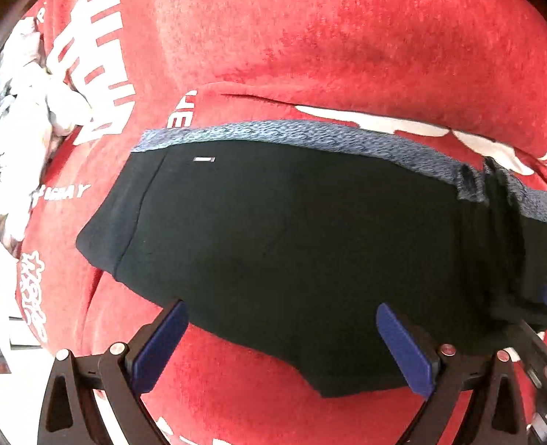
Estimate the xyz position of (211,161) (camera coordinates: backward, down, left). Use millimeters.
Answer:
(-218, -63, 64)

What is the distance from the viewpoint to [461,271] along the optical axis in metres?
0.14

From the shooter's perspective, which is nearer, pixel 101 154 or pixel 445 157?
pixel 445 157

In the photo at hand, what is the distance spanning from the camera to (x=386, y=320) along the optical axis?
90 mm

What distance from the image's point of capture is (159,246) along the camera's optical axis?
7.72 inches

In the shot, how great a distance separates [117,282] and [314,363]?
22.2 centimetres

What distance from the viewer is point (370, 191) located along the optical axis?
7.04 inches

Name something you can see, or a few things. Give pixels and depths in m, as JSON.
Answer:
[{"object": "blue-grey waistband", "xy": [303, 135], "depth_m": 0.200}, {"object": "red blanket", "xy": [353, 51], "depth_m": 0.191}]

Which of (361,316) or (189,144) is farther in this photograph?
(189,144)

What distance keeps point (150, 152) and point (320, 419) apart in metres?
0.34

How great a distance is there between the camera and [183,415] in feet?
0.46

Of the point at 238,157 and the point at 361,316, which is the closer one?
the point at 361,316

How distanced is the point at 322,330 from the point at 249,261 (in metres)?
0.08

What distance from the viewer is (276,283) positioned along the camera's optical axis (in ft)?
0.54

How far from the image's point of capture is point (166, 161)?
23.6 cm

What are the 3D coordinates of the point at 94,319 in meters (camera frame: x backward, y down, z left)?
(-0.197, 0.117, 0.228)

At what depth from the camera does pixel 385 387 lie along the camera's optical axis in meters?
0.12

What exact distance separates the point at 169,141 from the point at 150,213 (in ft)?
0.30
